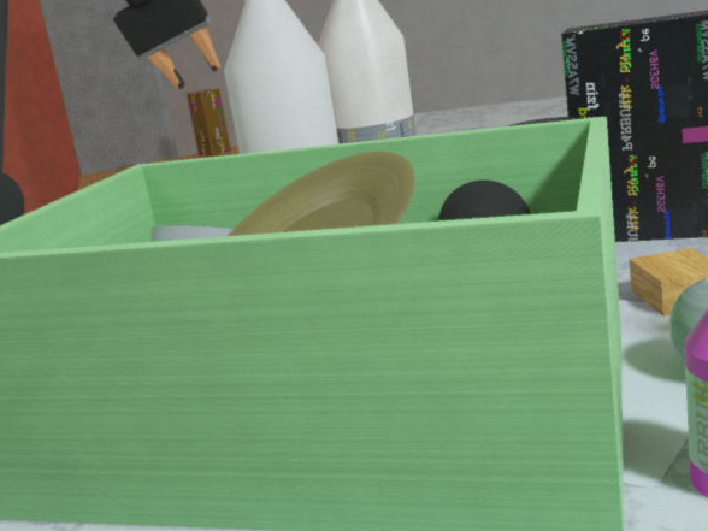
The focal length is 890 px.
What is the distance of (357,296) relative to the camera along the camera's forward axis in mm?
441

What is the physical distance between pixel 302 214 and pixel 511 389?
0.23 m

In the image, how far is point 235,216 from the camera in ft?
2.38

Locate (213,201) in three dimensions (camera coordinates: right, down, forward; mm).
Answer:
(-115, -52, 726)

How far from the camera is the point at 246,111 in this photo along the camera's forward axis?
745 mm

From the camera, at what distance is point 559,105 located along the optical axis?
1.81 m

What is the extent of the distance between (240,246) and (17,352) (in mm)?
161

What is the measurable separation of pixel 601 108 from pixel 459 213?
0.35 metres

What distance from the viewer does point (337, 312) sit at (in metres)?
0.45

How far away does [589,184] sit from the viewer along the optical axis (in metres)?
0.45

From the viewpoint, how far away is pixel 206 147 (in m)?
2.54

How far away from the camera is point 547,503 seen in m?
0.45

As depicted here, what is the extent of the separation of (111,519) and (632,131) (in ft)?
1.98

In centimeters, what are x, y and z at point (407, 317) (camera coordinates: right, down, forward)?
(2.6, 2.5, 43.7)

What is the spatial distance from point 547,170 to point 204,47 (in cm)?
48.0

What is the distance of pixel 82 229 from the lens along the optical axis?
64.9cm

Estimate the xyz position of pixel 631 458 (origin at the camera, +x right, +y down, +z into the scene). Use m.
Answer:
(0.161, 0.112, 0.518)
